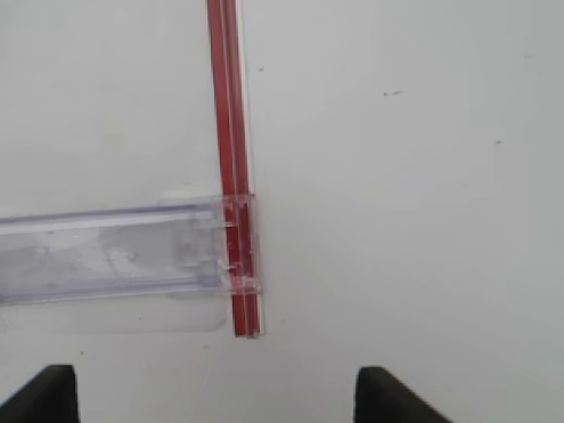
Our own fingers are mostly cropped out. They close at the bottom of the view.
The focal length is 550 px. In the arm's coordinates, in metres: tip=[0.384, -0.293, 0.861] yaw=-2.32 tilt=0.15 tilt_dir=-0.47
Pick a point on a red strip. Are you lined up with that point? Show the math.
Red strip: pixel (233, 159)
Spot straight below the gripper: (225, 282)
Error right in the image ≈ 0.002 m
Error up in the image ≈ 0.048 m
Image right, in the arm's axes = (cos(yaw), sin(yaw)) = (cos(-2.32), sin(-2.32)) = (-0.681, -0.732)
Image up, in the arm's axes = (-sin(yaw), cos(yaw)) = (0.732, -0.681)
Move = error right * image right + error up * image up = 0.002 * (-0.681, -0.732) + 0.048 * (0.732, -0.681) = (0.034, -0.034) m
Target = tip + move = (0.384, -0.293) + (0.034, -0.034) = (0.418, -0.327) m
Distance to move = sqrt(0.034^2 + (-0.034)^2) = 0.048 m
Lined up (within 0.02 m)? 0.048 >= 0.02, so no
